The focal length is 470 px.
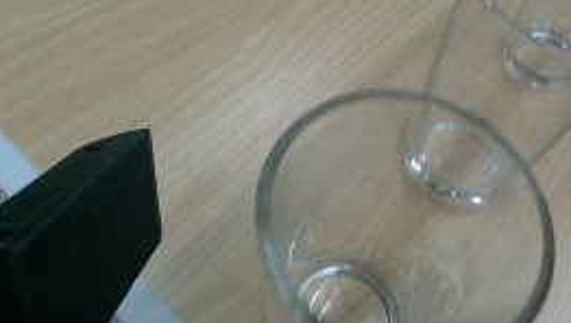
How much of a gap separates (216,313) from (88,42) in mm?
163

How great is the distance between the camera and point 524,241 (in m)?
0.11

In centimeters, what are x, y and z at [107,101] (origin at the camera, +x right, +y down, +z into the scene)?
(-8.7, -3.0, 24.5)

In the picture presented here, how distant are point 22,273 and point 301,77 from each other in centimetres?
21.0

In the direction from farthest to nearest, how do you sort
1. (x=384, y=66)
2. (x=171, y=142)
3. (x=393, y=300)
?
(x=384, y=66) → (x=171, y=142) → (x=393, y=300)

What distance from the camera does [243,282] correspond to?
0.661 feet

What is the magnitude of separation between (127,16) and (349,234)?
0.18m

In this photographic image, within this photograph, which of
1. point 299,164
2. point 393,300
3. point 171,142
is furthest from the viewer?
point 171,142

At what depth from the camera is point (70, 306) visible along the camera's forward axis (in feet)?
0.23

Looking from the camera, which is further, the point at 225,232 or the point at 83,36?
the point at 83,36

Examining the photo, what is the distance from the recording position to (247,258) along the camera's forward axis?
20.7 cm

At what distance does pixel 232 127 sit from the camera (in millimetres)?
240

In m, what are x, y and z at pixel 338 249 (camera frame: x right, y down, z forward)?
(0.022, 0.036, 0.192)

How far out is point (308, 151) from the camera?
0.12 metres

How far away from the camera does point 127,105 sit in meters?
0.24

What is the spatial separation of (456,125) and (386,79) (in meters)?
0.15

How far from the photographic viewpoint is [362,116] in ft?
0.39

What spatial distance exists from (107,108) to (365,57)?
0.457 feet

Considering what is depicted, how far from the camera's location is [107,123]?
238 mm

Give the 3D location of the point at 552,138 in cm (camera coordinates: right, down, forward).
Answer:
(9.6, -0.8, 16.1)

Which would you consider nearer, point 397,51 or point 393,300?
point 393,300

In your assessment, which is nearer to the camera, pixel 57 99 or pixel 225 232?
pixel 225 232

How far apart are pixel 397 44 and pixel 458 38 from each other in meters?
0.13
